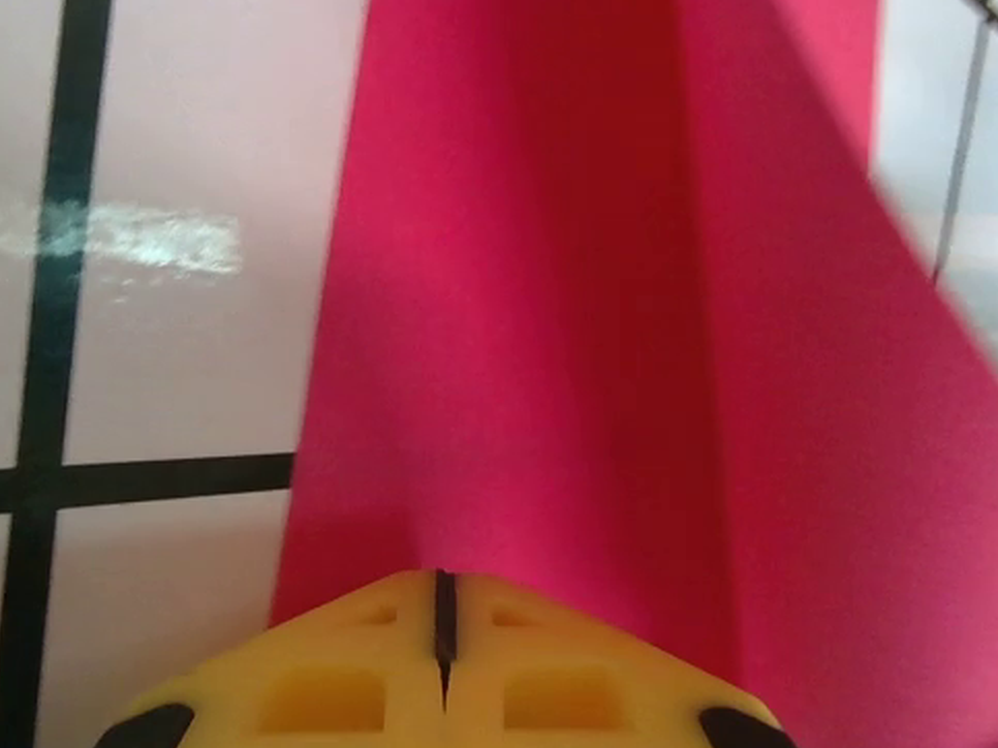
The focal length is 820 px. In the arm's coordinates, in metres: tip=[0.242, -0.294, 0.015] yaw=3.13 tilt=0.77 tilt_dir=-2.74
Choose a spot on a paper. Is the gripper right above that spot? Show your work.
Paper: pixel (604, 230)
Spot straight below the gripper: (402, 588)
Offset right in the picture ≈ 0.032 m
Offset up in the picture ≈ 0.041 m
Picture right, in the arm's axes = (cos(yaw), sin(yaw)) = (cos(3.13), sin(3.13)) = (-1.000, 0.012)
Picture up, in the arm's axes = (-sin(yaw), cos(yaw)) = (-0.012, -1.000)
Move = offset right * picture right + offset up * picture up = 0.032 * (-1.000, 0.012) + 0.041 * (-0.012, -1.000) = (-0.032, -0.041) m
Target = tip + move = (0.242, -0.294) + (-0.032, -0.041) = (0.210, -0.335) m
Distance to move = sqrt((-0.032)^2 + (-0.041)^2) = 0.052 m
Lined up (within 0.02 m)? 0.052 >= 0.02, so no
